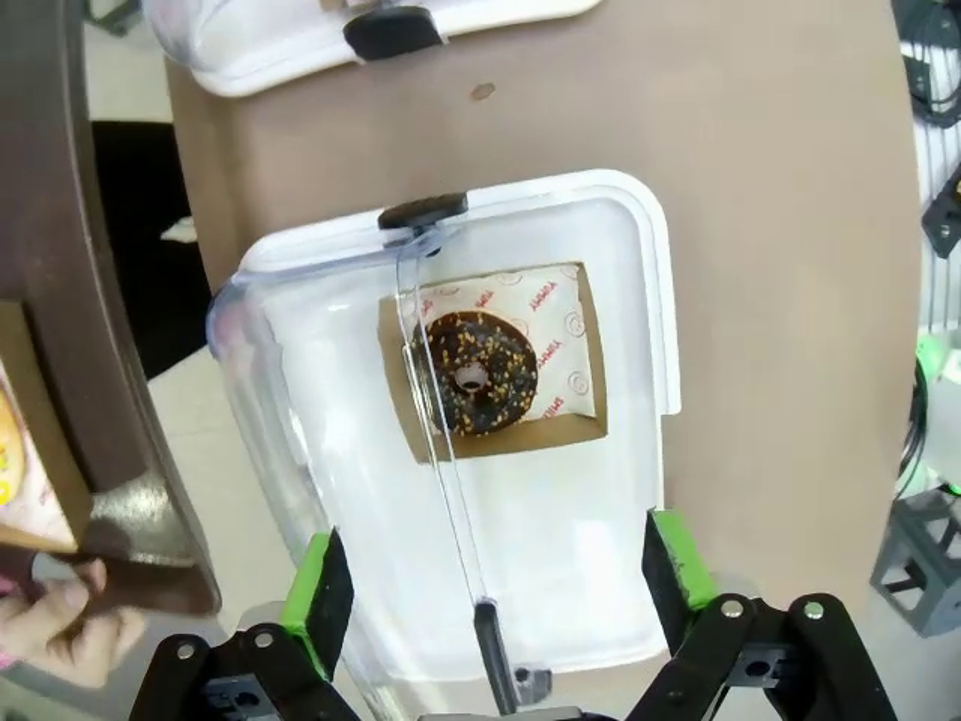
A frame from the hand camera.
How wide is the chocolate donut at x=485, y=361 from the gripper's point of view?
A: 34 mm
B: 70 mm
Answer: B
What's the depth to the brown card box at x=568, y=428?
A: 395 mm
B: 845 mm
Answer: A
